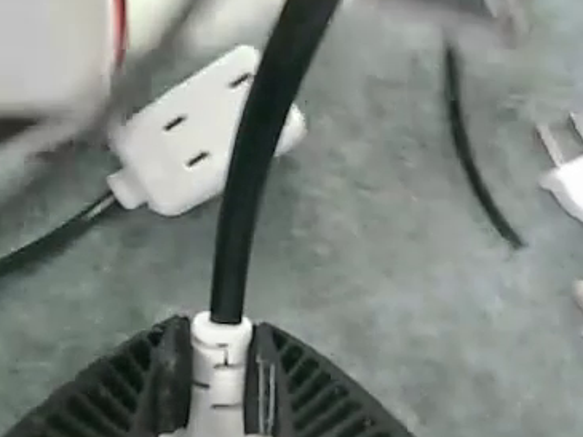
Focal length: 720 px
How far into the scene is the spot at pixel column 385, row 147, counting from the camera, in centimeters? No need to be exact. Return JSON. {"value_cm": 26}
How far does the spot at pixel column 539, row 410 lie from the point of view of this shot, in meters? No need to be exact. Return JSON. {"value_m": 0.24}
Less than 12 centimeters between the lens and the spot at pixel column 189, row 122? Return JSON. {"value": false}
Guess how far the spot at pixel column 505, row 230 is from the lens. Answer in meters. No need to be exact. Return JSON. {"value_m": 0.25}
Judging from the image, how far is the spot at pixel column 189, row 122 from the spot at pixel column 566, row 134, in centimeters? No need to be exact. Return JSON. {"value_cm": 13}
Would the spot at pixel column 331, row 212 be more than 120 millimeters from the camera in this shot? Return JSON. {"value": true}
